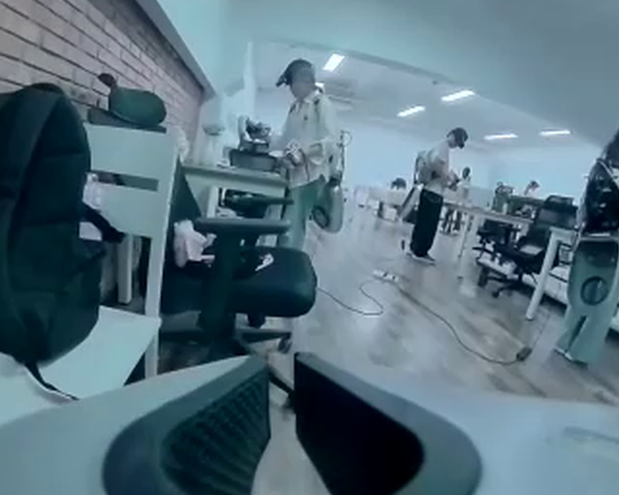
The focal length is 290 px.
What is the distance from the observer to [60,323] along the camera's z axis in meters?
0.38

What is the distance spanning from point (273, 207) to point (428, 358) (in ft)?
3.53

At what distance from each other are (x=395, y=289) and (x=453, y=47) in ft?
8.67

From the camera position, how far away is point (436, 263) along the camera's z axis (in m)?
3.41

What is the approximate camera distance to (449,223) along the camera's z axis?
16.708ft

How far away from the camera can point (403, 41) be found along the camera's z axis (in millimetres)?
2553

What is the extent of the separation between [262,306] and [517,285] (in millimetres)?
2924

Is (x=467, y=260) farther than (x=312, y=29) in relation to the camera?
Yes

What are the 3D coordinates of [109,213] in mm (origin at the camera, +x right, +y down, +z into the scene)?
(-424, -65, 531)

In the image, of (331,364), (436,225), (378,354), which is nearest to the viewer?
(331,364)

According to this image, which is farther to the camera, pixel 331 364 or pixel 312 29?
pixel 312 29

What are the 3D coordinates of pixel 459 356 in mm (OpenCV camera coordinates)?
(802, 588, 1481)

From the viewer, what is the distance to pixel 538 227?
8.719 ft

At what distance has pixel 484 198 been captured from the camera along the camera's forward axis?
3.27m

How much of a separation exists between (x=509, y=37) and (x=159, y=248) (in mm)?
4191

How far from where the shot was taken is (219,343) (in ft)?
3.33

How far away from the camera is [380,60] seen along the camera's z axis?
2.65 meters

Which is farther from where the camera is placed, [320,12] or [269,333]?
[320,12]

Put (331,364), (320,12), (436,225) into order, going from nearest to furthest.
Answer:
(331,364), (320,12), (436,225)

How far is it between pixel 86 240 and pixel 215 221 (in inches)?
11.70

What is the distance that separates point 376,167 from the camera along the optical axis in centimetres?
461.2

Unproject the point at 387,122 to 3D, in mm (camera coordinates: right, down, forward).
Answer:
(1277, -1942, 4345)

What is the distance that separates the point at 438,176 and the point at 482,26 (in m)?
1.85
